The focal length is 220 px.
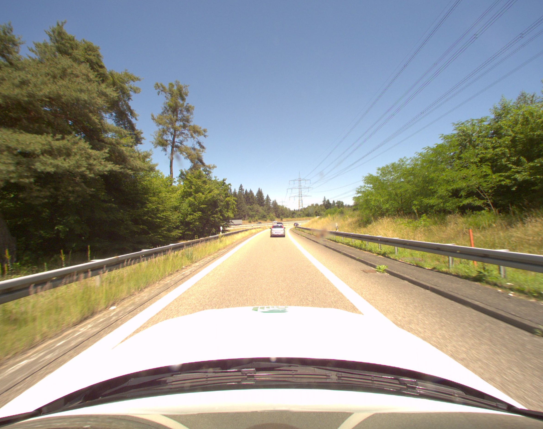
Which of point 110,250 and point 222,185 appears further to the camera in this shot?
point 222,185

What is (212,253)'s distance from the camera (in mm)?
11246

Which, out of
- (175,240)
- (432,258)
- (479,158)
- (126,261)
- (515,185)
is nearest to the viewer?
(126,261)

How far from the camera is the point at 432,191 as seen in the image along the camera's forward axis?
16402 mm

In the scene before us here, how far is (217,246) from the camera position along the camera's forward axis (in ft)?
41.3

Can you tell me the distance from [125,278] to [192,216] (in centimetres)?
1467

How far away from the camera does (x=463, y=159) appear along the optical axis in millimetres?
13714

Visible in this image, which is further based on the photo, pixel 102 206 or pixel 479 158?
pixel 479 158

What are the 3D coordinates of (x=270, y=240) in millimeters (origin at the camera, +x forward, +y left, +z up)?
(20893, 91, -2393)

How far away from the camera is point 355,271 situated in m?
6.93

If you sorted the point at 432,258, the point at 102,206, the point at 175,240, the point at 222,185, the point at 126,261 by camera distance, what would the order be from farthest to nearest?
the point at 222,185 > the point at 175,240 > the point at 102,206 > the point at 432,258 > the point at 126,261

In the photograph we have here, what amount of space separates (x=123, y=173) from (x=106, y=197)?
5.93 ft

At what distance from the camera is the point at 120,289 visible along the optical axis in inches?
175

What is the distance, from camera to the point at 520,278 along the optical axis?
4.63 metres

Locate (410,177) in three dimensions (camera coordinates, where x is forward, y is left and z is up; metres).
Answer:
(19.93, -12.18, 3.16)

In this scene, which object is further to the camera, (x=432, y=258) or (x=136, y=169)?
(x=136, y=169)

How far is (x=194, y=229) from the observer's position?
20.2 meters

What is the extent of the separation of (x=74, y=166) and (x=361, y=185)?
2238 centimetres

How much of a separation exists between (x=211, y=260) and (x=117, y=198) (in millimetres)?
7602

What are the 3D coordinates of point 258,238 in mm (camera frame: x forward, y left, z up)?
(23334, 1312, -2517)

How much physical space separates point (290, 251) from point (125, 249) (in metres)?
9.91

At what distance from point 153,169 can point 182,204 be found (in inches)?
371

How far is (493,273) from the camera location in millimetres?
5030
